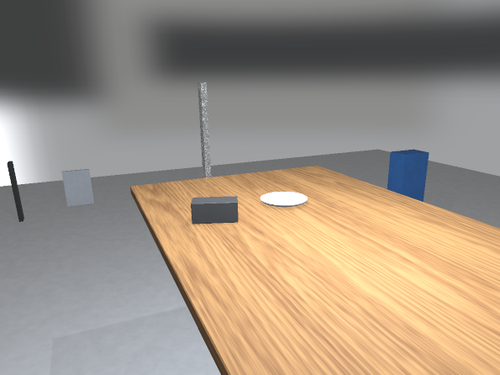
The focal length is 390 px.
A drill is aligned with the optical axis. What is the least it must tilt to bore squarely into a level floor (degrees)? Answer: 75°
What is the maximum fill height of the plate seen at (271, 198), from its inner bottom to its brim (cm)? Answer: 1 centimetre
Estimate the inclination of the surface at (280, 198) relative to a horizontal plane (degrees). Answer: 2°
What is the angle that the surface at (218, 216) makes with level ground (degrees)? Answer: 90°
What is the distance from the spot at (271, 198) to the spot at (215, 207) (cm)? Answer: 26 centimetres
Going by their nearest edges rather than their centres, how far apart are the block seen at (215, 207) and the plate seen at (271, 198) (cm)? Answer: 10 centimetres
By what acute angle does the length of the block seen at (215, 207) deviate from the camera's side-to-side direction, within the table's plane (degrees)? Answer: 3°
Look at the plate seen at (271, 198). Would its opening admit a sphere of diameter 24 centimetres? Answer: Nope
